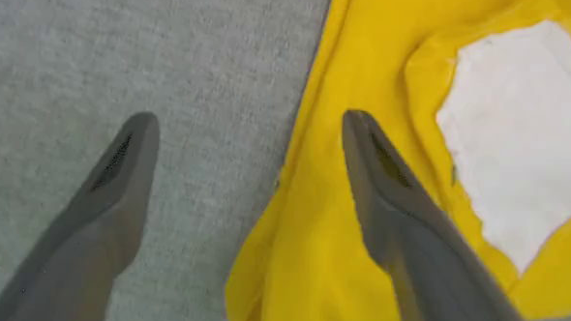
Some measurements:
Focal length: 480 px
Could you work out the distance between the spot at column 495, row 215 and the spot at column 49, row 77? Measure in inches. 4.9 inches.
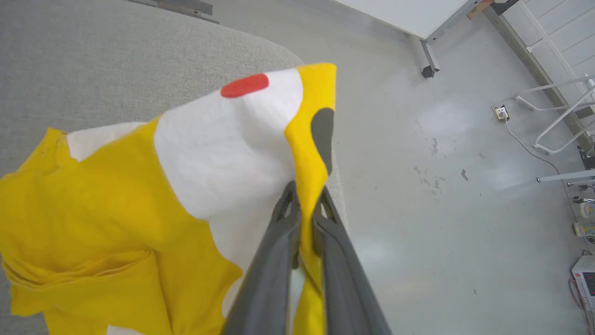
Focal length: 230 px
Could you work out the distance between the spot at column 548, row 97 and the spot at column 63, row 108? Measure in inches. 83.0 inches.
